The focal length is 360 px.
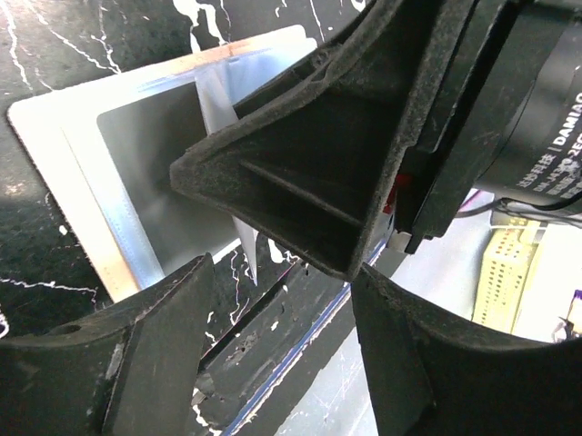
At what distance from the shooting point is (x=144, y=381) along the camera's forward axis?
0.075 metres

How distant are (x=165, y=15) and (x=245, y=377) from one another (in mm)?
225

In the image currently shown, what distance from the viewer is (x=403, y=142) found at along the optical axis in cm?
8.5

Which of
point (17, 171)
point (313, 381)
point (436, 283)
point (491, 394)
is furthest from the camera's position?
point (436, 283)

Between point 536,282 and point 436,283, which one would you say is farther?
point 536,282

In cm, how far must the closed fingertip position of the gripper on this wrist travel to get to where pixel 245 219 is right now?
2.9

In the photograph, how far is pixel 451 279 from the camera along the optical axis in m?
0.591

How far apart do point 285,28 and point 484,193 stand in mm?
518

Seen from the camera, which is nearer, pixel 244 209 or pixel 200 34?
pixel 244 209

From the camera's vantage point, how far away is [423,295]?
1.648ft

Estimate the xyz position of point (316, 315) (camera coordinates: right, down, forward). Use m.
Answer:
(0.027, 0.081, 0.304)

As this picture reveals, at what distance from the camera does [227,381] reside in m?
0.240

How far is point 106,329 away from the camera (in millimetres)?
73

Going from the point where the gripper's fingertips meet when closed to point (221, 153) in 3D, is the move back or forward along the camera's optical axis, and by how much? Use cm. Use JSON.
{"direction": "back", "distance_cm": 2.7}

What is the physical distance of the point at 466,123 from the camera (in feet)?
0.299

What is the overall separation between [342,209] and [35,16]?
12.2cm

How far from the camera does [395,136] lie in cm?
8.6

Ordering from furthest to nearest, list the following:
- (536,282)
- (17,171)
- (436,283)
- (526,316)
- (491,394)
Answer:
(526,316), (536,282), (436,283), (17,171), (491,394)

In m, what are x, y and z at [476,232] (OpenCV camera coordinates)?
(0.343, 0.021, 0.636)

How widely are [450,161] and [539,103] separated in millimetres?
27

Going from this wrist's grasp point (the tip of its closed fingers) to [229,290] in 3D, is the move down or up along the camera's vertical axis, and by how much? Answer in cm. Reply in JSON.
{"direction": "down", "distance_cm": 2.4}

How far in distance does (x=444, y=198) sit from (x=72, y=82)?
137 mm

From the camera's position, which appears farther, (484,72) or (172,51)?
(172,51)

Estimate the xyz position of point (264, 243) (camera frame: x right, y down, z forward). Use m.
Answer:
(-0.013, 0.015, 0.231)

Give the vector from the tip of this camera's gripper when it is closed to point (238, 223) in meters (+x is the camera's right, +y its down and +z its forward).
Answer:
(-0.024, -0.017, 0.054)

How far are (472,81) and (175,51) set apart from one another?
0.412ft

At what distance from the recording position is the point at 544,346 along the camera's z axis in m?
0.041
